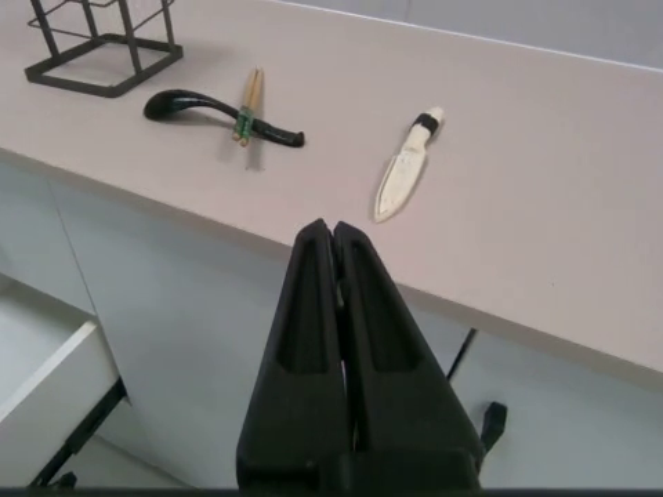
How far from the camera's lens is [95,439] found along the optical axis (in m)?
0.932

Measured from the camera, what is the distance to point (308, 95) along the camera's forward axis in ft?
1.692

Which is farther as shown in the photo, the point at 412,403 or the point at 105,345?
the point at 105,345

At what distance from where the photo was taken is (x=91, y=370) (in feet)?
1.936

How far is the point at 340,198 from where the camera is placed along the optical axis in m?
0.364

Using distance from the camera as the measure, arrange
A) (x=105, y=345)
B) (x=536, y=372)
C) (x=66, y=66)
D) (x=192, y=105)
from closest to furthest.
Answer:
(x=536, y=372)
(x=192, y=105)
(x=66, y=66)
(x=105, y=345)

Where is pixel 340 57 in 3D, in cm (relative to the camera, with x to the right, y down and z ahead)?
(1.1, -27.0, 63.4)

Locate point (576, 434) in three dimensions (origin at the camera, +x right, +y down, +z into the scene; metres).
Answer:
(0.183, 0.140, 0.348)

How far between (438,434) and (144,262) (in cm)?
39.7

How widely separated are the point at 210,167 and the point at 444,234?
19.9 cm

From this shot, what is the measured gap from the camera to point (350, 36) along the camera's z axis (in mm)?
717

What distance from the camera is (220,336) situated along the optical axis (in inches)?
17.58

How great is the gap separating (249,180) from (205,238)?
0.200 ft

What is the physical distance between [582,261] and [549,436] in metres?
0.141

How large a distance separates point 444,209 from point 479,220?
2.9 cm

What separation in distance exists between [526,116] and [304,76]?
0.270 meters

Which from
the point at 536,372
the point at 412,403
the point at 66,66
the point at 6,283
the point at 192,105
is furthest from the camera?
the point at 6,283

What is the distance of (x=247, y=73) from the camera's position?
0.552m

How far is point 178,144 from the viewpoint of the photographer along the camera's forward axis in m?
0.402

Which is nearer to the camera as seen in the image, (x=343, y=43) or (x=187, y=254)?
(x=187, y=254)

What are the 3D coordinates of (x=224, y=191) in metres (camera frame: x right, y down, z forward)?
(-0.087, -0.046, 0.354)

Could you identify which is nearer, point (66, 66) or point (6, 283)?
point (66, 66)

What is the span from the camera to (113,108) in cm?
44.8
